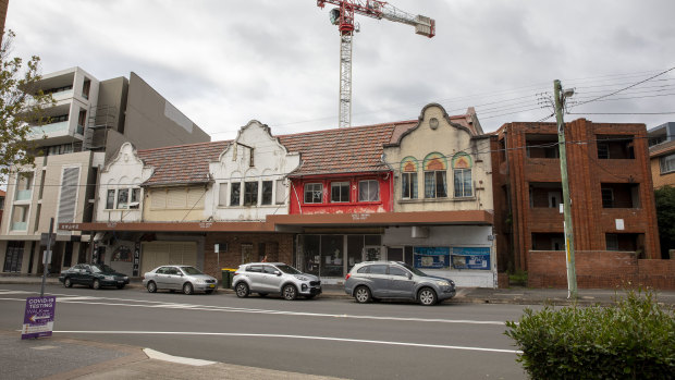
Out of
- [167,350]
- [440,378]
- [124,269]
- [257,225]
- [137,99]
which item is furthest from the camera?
[137,99]

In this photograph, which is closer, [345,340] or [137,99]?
[345,340]

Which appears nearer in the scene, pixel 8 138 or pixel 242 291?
pixel 8 138

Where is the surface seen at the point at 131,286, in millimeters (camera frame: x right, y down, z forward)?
(-11792, 5538, 24859)

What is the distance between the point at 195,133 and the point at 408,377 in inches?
1719

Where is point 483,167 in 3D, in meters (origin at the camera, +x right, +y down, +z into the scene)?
(7.14, -1.12, 21.22)

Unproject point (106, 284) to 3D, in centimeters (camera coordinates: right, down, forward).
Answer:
(-1233, 505, 2317)

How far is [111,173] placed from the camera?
30969 millimetres

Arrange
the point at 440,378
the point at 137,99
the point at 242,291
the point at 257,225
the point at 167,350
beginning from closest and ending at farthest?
the point at 440,378
the point at 167,350
the point at 242,291
the point at 257,225
the point at 137,99

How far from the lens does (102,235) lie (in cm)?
2912

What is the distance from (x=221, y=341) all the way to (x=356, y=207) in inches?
587

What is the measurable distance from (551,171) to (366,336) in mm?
24051

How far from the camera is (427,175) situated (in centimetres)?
2241

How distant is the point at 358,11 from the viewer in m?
53.8

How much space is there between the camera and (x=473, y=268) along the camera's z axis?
69.5 ft

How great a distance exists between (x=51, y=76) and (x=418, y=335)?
121ft

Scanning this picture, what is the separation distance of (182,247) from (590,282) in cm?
2324

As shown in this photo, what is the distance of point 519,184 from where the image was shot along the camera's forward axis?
1144 inches

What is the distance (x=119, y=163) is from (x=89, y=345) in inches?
1011

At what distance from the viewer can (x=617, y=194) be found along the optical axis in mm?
30172

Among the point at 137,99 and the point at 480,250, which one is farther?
the point at 137,99

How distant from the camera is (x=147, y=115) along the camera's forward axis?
121 ft

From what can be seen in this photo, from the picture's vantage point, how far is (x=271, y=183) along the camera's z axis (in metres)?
25.9
